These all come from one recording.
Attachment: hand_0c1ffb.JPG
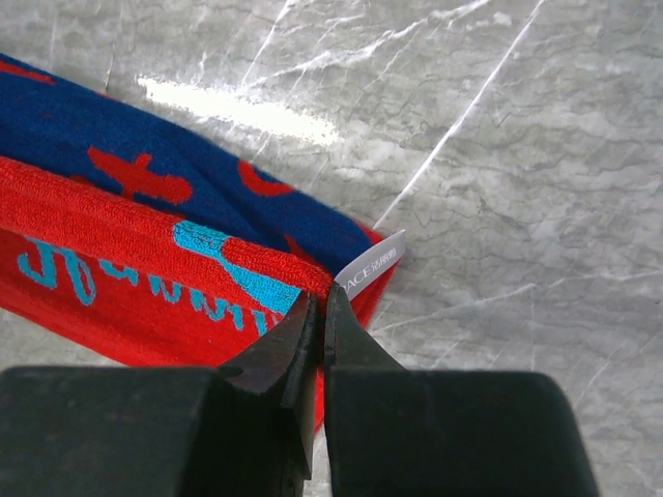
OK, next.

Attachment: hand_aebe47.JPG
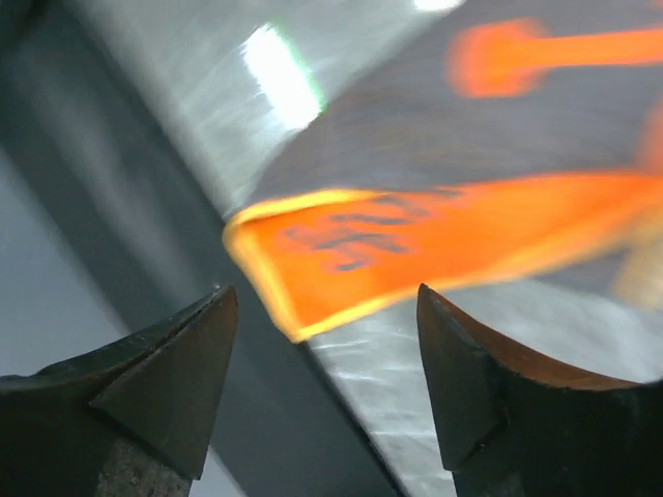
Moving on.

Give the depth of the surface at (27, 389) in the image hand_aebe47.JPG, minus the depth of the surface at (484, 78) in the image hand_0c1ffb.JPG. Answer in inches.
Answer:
-5.9 inches.
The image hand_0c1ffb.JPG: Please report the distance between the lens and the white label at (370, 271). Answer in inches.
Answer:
Approx. 6.7 inches.
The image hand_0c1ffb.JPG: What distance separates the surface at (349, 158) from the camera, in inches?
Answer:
Approx. 8.5 inches.
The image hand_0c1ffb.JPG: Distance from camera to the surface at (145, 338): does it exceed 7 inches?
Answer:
Yes.
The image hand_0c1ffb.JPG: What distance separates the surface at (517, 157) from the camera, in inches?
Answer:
Approx. 8.1 inches.
